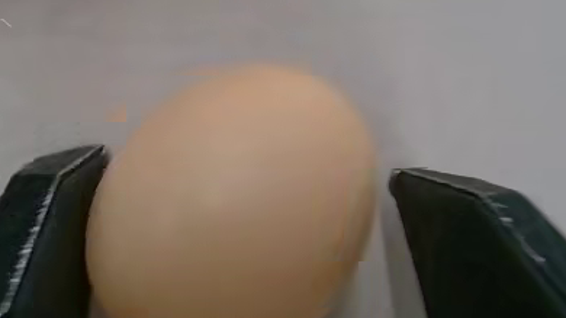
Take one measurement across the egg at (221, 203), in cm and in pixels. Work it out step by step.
Actual size ≈ 3.7 cm
Edge pixels: (137, 130), (332, 300)
Size in pixels = sqrt((332 - 137)^2 + (300 - 130)^2) = 259 px
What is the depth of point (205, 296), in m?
0.07
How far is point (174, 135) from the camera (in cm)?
8.0
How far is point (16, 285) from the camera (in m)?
0.06
